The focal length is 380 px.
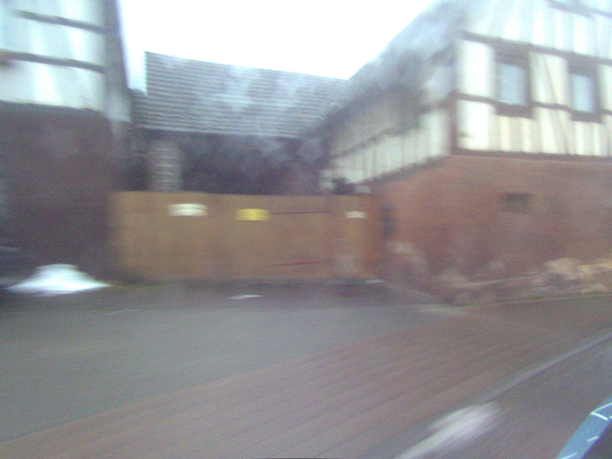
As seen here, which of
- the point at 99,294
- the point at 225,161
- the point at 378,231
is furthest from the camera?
the point at 225,161

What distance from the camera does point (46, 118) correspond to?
7.24 m

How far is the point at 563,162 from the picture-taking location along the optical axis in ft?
25.5

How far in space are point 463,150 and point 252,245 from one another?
469 cm

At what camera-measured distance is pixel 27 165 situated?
7.15 m

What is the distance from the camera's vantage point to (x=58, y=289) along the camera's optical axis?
6909mm

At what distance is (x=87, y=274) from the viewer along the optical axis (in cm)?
755

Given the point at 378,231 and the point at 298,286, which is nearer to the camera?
the point at 298,286

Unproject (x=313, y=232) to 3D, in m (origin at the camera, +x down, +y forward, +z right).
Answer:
(0.06, 8.93, 0.16)

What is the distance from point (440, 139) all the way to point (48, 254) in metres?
7.89

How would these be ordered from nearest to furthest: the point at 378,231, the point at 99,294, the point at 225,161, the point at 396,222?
the point at 99,294
the point at 396,222
the point at 378,231
the point at 225,161

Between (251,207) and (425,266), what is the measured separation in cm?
391

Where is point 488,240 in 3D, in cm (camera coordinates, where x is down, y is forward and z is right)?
(19, 711, 338)

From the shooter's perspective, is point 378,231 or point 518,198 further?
point 378,231

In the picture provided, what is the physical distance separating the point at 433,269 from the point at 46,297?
7.05 m

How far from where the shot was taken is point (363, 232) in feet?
30.6

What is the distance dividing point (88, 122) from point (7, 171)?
172cm

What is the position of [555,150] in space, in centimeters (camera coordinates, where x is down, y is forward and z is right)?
(-152, 768, 498)

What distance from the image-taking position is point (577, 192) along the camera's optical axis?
7.98m

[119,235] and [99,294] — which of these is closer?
[99,294]

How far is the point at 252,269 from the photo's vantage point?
854 cm

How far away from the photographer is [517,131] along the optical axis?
743 cm

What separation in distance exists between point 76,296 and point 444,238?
672 centimetres
